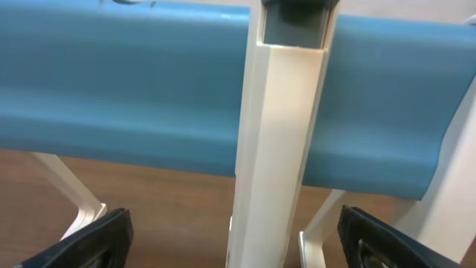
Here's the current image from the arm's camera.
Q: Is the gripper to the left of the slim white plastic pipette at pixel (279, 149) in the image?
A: Yes
